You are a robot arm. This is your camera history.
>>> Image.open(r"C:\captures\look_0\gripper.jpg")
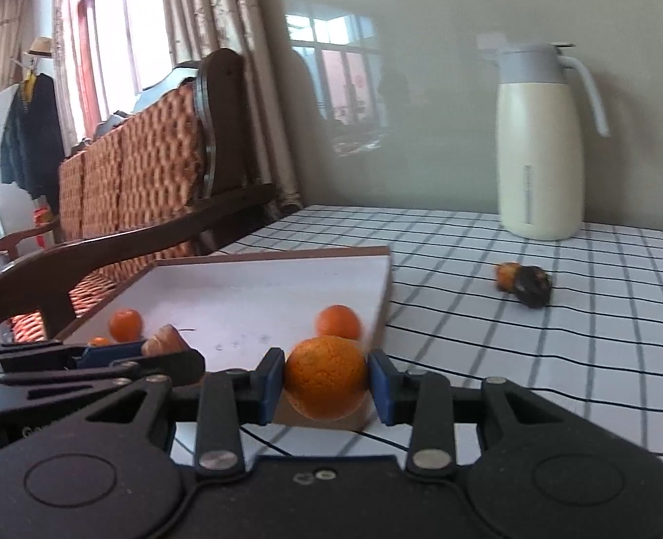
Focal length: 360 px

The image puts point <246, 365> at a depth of 30.1 centimetres.
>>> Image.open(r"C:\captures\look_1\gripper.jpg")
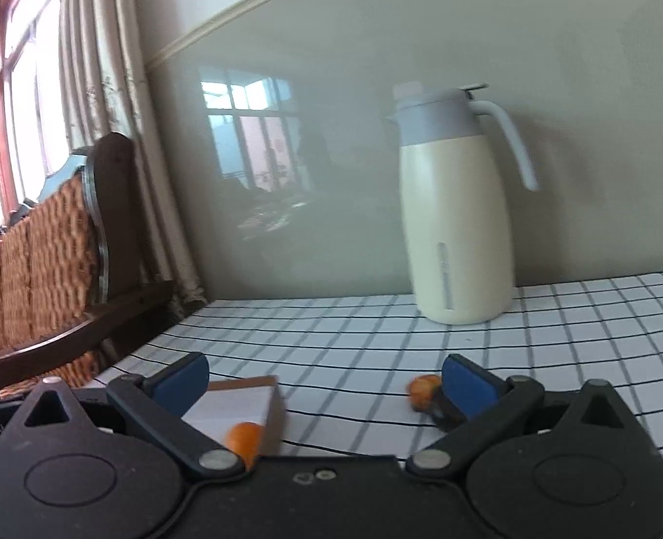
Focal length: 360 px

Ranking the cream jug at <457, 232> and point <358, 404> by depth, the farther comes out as the cream jug at <457, 232>.
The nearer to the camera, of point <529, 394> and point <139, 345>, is point <529, 394>.
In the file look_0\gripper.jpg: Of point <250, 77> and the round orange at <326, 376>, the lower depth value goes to the round orange at <326, 376>.
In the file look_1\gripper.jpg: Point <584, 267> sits 43.8 centimetres from the camera.
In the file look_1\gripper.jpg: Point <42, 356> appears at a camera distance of 41.7 centimetres.
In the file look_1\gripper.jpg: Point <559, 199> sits 43.0 centimetres from the camera.
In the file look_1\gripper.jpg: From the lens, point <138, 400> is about 7.3 centimetres away.
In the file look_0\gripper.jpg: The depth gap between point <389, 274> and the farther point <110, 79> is 112.8 centimetres.
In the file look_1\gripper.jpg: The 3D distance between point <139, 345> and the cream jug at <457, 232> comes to 60.0 centimetres.
